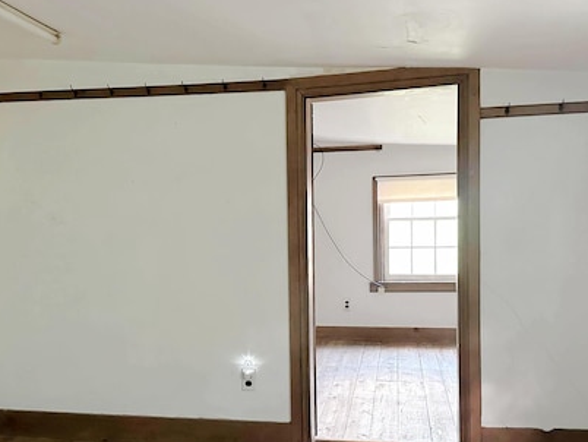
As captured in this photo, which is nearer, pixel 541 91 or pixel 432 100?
pixel 541 91

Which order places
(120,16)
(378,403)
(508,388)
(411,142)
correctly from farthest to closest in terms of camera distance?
(411,142)
(378,403)
(508,388)
(120,16)

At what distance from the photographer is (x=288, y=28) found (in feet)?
8.63

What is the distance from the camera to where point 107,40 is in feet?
9.77

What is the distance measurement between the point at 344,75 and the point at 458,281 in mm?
1295

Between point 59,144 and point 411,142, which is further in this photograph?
point 411,142

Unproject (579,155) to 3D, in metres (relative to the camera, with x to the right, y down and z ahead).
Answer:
(1.48, -0.33, 3.08)

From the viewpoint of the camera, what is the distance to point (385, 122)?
5231mm

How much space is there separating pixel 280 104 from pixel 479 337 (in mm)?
1681

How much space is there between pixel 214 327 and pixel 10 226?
4.66 feet

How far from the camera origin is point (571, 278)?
3073 mm

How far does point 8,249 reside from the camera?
3524mm

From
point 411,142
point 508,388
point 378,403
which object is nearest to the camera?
point 508,388

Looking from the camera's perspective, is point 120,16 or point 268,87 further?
point 268,87

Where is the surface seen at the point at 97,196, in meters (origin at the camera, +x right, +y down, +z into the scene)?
(-1.18, -0.14, 3.45)

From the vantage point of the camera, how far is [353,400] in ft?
13.9

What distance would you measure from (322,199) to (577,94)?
13.9 ft

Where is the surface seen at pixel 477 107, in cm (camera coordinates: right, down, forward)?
(97, -59, 315)

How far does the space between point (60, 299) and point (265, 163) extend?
150cm

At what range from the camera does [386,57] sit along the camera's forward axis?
118 inches

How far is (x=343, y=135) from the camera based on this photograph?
6.08 meters

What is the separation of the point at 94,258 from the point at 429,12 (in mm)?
2291

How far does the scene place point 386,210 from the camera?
23.4ft
